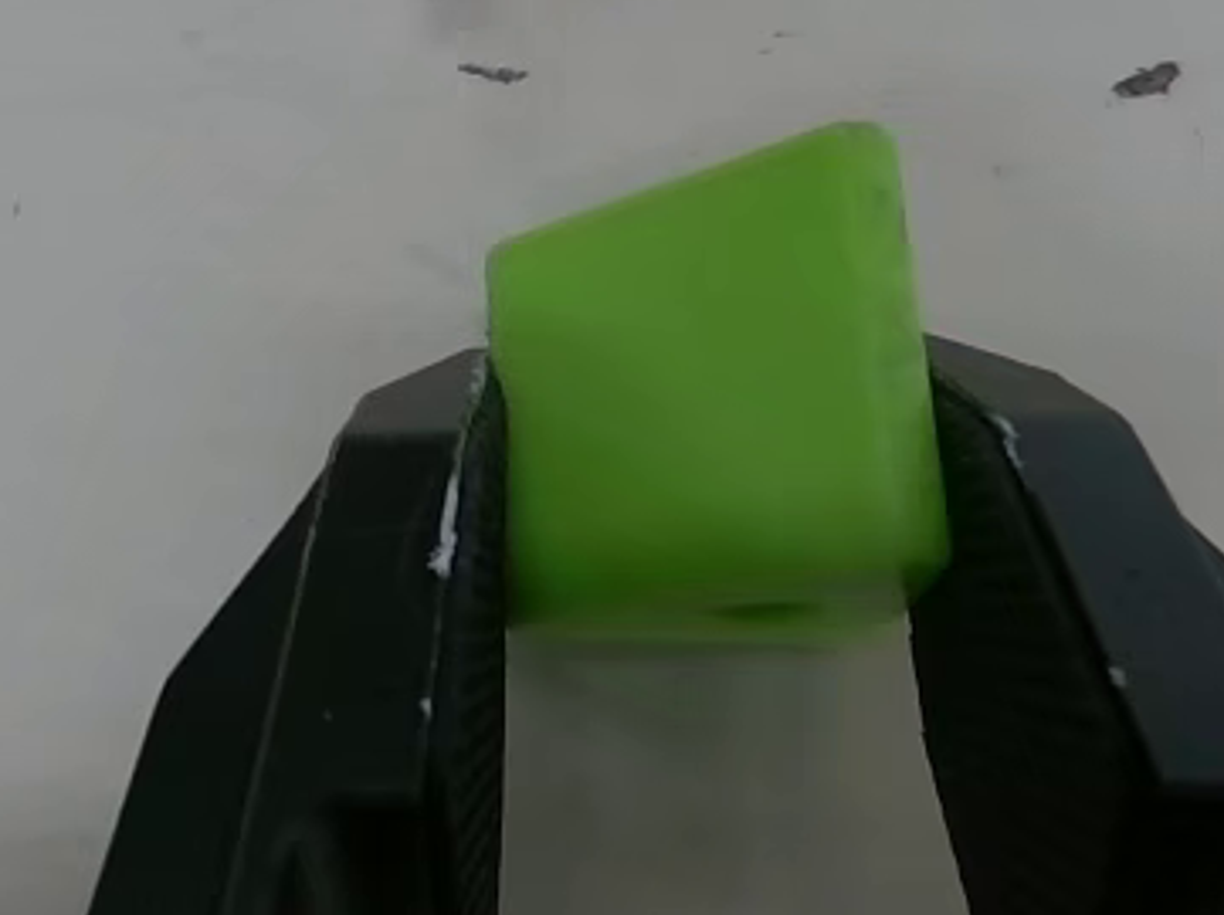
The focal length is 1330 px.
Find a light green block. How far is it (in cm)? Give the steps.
Position in the image: (706, 340)
Endpoints: (509, 421), (923, 368)
Size in the image = √((923 - 509)² + (421 - 368)²) = 417 px
Physical size ≈ 2.7 cm
Depth = focal length × physical size / size in the image = 1330 × 2.7 / 417 = 8.6 cm
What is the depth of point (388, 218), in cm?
11.6
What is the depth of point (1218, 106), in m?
0.117
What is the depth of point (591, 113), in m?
0.118
